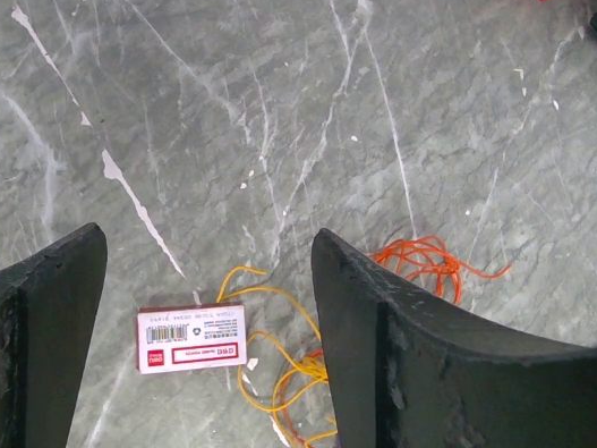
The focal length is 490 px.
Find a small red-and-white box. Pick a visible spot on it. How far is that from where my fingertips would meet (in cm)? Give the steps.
Where the fingertips would meet: pixel (207, 236), depth ≈ 14.9 cm
Small red-and-white box: pixel (190, 335), depth ≈ 31.2 cm
Ahead = object depth - fingertip depth = 31.2 - 14.9 = 16.3 cm
Right of the fingertips ≈ -1.7 cm
Down from the fingertips ≈ 8.2 cm
Distance = √(ahead² + right² + down²) = √(16.3² + (-1.7)² + 8.2²) = 18.3 cm
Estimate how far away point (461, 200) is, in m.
0.38
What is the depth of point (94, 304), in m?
0.14
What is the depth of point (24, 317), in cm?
8.9
